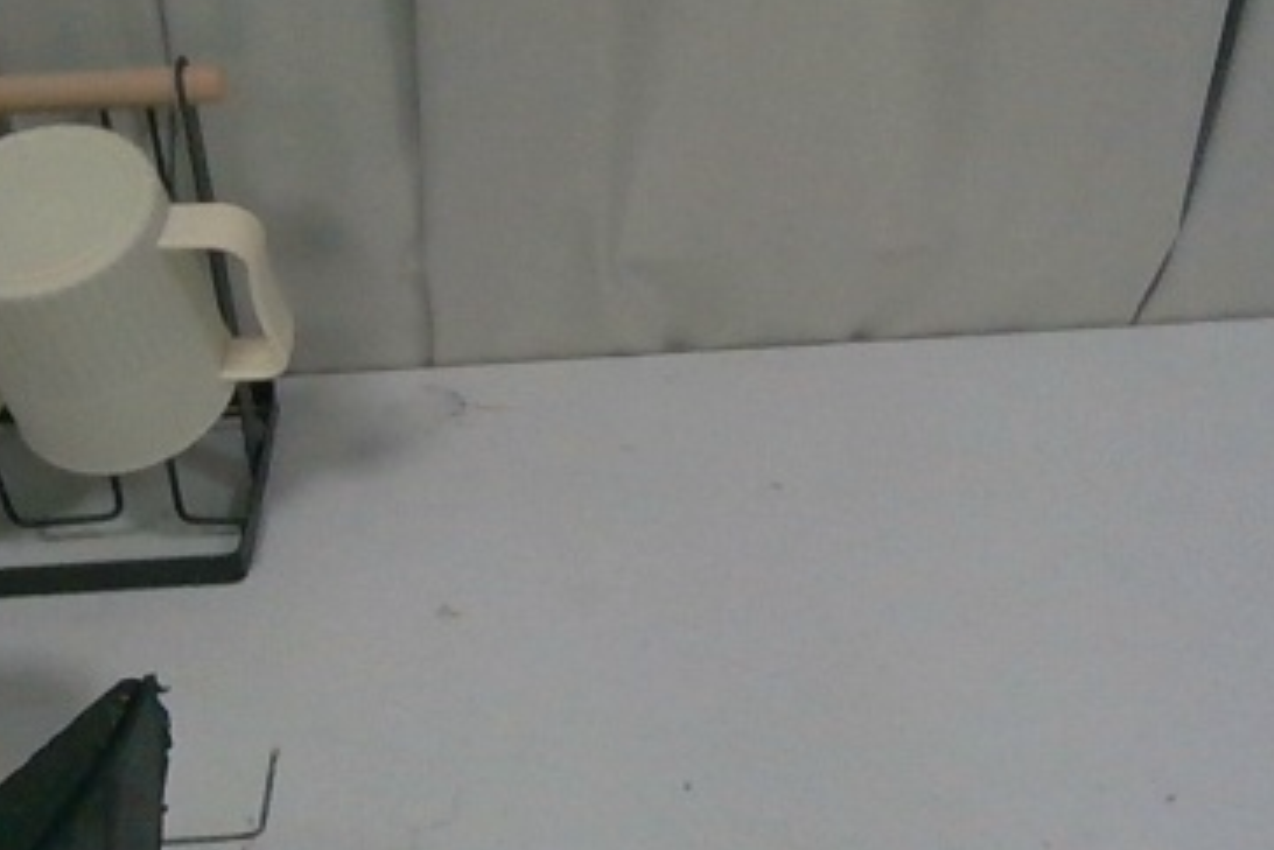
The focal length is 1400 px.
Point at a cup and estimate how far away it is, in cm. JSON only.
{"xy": [68, 271], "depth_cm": 41.9}
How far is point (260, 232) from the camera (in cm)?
44.6
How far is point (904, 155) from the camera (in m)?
0.587
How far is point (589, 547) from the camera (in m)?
0.535
